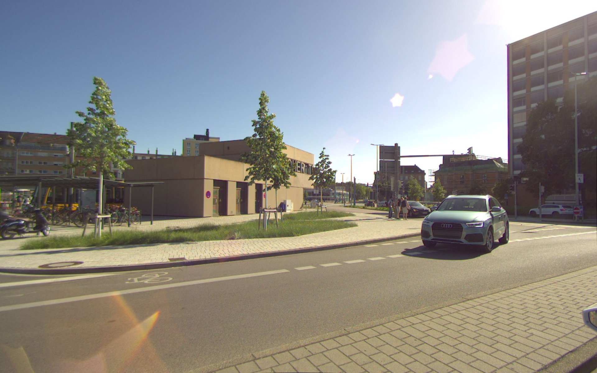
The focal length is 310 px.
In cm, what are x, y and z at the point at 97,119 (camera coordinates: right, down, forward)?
(-751, -247, 1130)

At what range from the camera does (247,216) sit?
2354cm

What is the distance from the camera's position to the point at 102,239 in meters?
10.5

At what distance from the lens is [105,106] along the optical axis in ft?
37.6

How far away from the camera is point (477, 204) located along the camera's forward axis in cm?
1024

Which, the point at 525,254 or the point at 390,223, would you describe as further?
the point at 390,223

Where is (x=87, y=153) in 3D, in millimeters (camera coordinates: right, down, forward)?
(-7987, -1284, 11477)

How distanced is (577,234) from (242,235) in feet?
43.7

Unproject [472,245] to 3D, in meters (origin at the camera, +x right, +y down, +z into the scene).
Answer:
(5.17, 1.64, 9.23)

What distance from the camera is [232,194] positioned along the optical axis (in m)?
26.5

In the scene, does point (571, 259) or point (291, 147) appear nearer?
point (571, 259)

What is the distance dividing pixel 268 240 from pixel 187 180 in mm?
15568

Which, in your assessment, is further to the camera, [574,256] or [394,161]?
[394,161]

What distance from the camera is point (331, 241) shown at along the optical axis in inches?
383

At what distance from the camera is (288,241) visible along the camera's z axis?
996cm

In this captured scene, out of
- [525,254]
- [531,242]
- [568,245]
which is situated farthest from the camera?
[531,242]

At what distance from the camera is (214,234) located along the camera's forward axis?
1203cm

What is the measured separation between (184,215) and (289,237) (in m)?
14.3

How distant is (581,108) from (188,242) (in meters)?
53.9

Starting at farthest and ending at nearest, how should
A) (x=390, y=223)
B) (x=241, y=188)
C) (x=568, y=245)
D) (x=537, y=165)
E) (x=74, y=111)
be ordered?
(x=537, y=165) → (x=241, y=188) → (x=390, y=223) → (x=74, y=111) → (x=568, y=245)

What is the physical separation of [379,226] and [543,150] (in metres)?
42.0

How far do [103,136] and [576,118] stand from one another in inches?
2193

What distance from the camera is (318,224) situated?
15.5 meters
